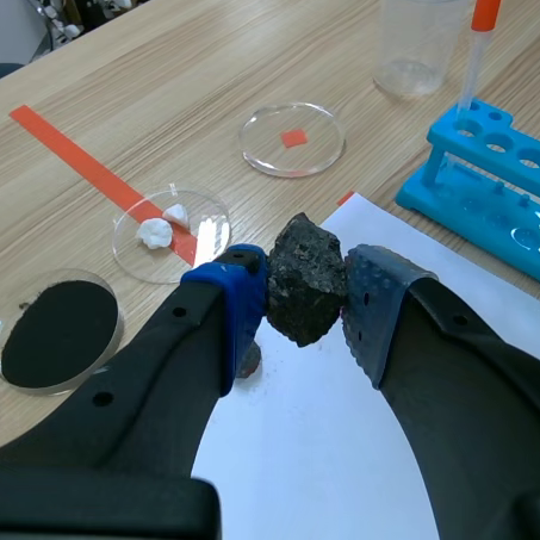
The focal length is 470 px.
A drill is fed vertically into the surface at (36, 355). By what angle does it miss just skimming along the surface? 87 deg
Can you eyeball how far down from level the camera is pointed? 56 deg
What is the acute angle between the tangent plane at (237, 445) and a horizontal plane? 0 deg
